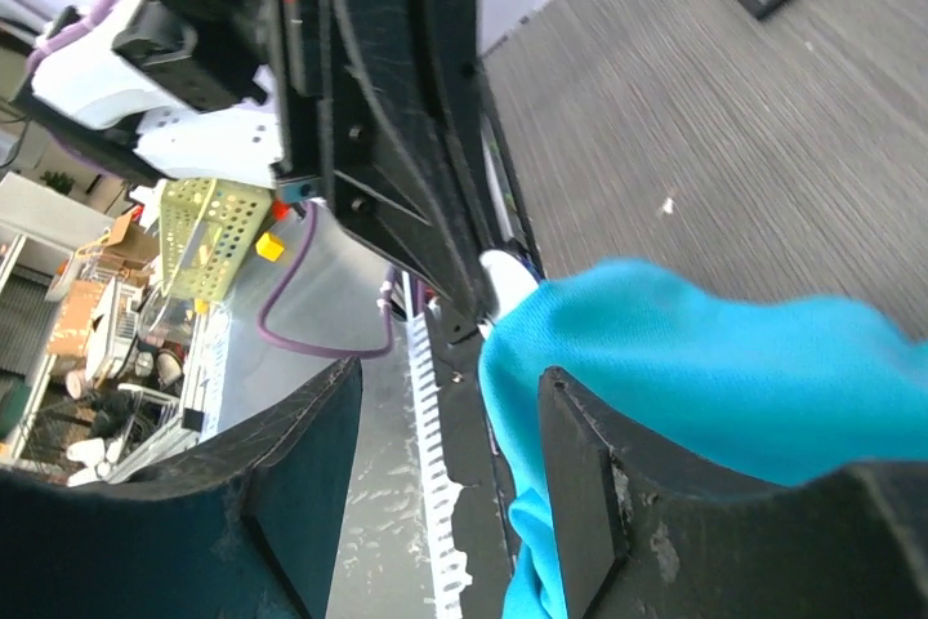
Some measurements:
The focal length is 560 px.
Ignoring left-right and up-down, how far ahead of the fingers along the approach axis is the brooch located at x=505, y=276? Measure in meters.
0.040 m
In the left-right direction, how far is the brooch located at x=505, y=276 from the fingers? Measure in meters.
Right 0.018 m
